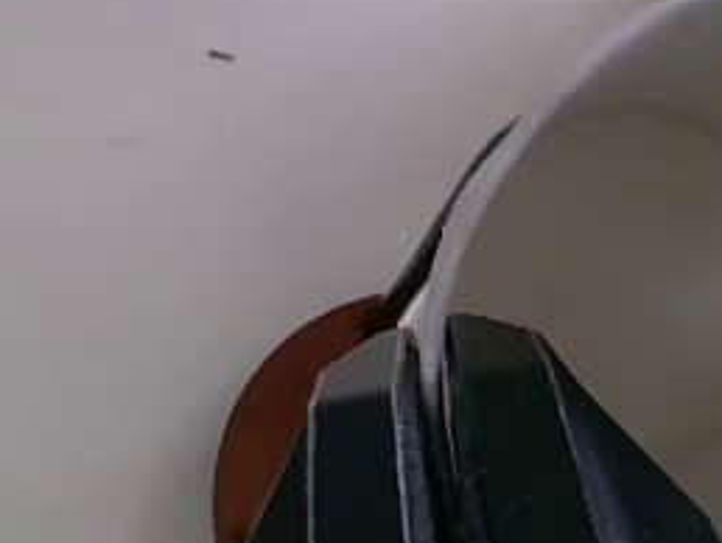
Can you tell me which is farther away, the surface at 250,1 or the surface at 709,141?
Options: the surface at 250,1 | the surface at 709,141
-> the surface at 250,1
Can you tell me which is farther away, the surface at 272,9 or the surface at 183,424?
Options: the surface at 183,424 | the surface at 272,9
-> the surface at 272,9
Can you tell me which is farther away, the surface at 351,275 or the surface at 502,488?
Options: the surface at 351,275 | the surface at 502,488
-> the surface at 351,275
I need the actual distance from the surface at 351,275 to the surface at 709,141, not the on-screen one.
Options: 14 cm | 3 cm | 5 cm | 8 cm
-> 14 cm
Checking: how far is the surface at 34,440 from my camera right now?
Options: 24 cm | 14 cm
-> 24 cm
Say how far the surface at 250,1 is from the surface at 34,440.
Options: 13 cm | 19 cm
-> 13 cm
